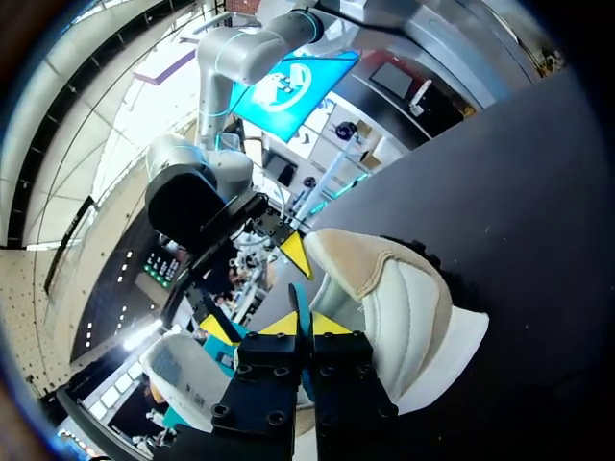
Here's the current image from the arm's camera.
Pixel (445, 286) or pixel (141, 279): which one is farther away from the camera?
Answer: Pixel (141, 279) is further.
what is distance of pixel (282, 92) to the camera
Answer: I'd estimate 121.8 centimeters.
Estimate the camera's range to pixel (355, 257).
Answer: It's roughly 9.2 centimeters from the lens.
